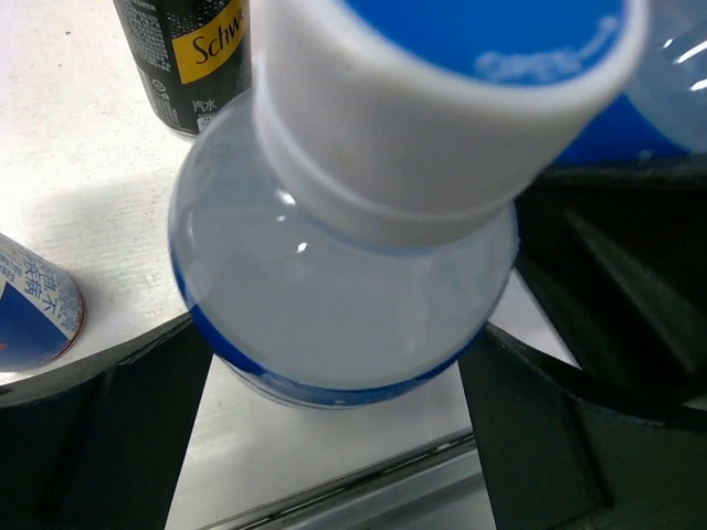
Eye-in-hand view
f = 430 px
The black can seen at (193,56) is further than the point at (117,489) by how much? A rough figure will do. 97mm
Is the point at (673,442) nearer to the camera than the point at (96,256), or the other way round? The point at (673,442)
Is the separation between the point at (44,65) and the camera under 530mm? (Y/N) Y
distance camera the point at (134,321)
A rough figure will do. 212mm
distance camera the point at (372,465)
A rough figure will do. 212mm
